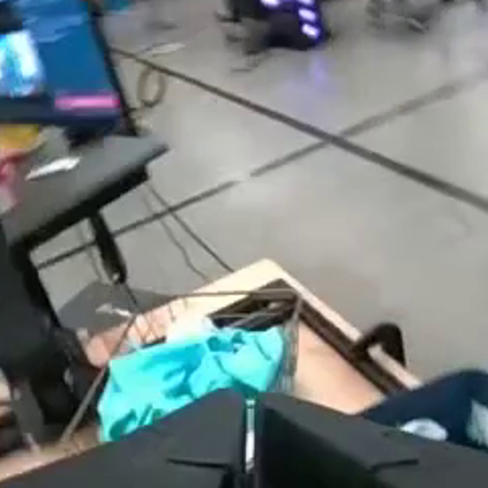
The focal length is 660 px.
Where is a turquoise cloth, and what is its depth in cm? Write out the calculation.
Position in the image: (173, 373)
Endpoints: (100, 403), (283, 343)
Apparent size = √((283 − 100)² + (403 − 343)²) = 193 px
Actual size ≈ 21.6 cm
Depth = focal length × actual size / apparent size = 660 × 21.6 / 193 = 73.9 cm
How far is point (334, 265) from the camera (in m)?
2.682
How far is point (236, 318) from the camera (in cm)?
99.9
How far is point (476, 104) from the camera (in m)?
3.553
